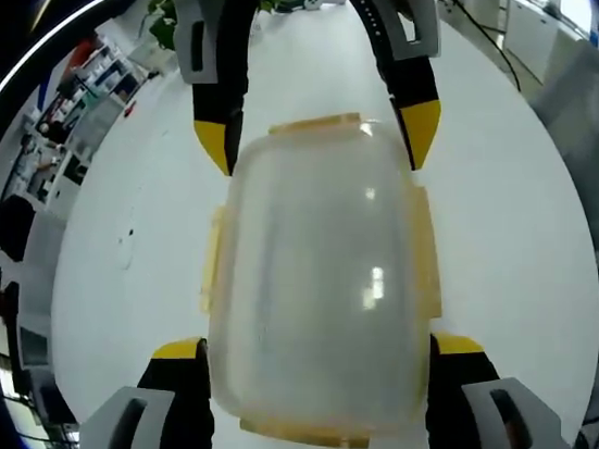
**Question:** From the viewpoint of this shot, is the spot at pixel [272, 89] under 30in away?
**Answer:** yes

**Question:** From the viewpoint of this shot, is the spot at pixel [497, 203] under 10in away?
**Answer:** yes

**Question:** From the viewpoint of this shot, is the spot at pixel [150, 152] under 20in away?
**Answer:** yes

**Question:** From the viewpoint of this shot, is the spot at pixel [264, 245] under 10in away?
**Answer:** yes

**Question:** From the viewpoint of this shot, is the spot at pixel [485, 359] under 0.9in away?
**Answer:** no

